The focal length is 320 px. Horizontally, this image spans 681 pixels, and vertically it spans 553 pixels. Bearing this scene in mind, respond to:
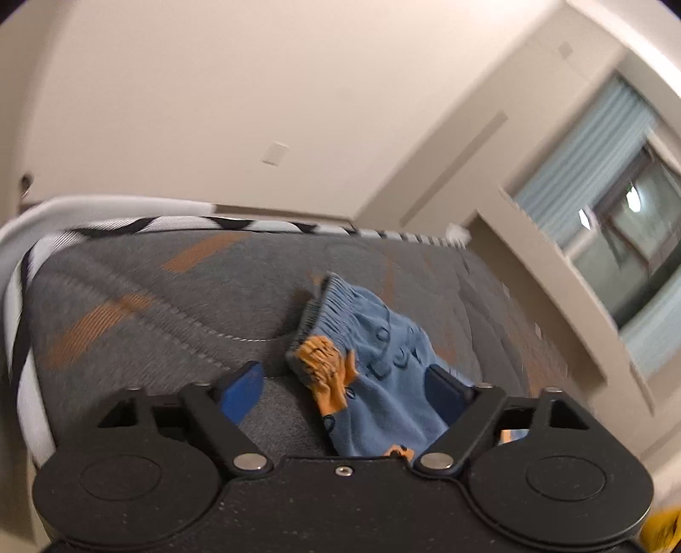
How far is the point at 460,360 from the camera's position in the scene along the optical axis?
36.8 cm

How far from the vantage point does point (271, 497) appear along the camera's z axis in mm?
50

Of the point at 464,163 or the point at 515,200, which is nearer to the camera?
the point at 464,163

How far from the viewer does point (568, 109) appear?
4.318 feet

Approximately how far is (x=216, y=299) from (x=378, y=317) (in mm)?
114

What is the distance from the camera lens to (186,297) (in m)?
0.167

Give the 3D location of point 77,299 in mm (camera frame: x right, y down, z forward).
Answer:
(-130, 2, 113)

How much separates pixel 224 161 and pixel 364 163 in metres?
0.861

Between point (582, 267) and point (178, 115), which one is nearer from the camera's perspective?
point (178, 115)

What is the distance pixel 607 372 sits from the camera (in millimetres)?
1418

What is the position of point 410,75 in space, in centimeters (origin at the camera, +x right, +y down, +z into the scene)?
(32.0, -107.2, 125.8)

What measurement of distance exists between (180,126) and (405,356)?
3.370ft

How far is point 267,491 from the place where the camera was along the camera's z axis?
5.1 centimetres

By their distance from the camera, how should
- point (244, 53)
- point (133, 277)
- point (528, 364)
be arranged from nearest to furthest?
point (133, 277)
point (528, 364)
point (244, 53)

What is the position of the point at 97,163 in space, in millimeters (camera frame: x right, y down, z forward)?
(-771, -410, 701)

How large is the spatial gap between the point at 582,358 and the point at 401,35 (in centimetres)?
234.5

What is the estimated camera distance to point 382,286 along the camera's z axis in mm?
354

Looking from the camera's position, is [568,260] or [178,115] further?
[568,260]

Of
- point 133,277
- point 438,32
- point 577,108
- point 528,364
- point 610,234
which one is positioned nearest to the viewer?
point 133,277

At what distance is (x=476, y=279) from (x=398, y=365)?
730mm

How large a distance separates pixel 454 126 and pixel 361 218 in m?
0.882

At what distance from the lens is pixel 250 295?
20.4 cm

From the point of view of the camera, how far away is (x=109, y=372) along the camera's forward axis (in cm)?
10.5
